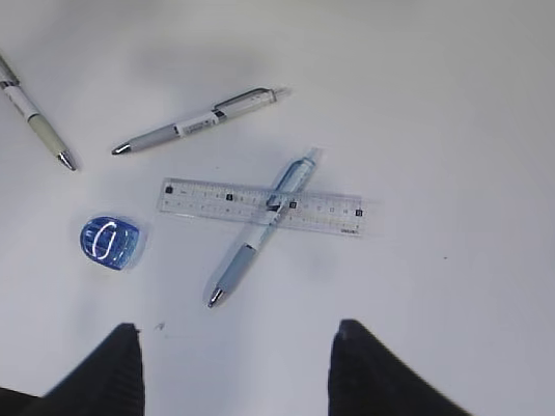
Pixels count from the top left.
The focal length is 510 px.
(1) With y growing downward, would a filter keeping objects whose y is smaller than the y of the blue pen at 262,228 keep the grey pen at 193,121?
Solution: Yes.
(2) If this photo were rotated a quarter turn anticlockwise, which part would the grey pen at 193,121 end up in, bottom or top?
Solution: Bottom.
(3) If this photo were printed on thin paper and held up to a light, would the blue pen at 262,228 look to the right or left of the beige pen at 20,101 when seen from the front?
Solution: Right.
(4) From the camera's view, which way should the blue pen at 262,228 not be slid if it is meant to get closer to the beige pen at 20,101 sideways: right or left?
Solution: Right.
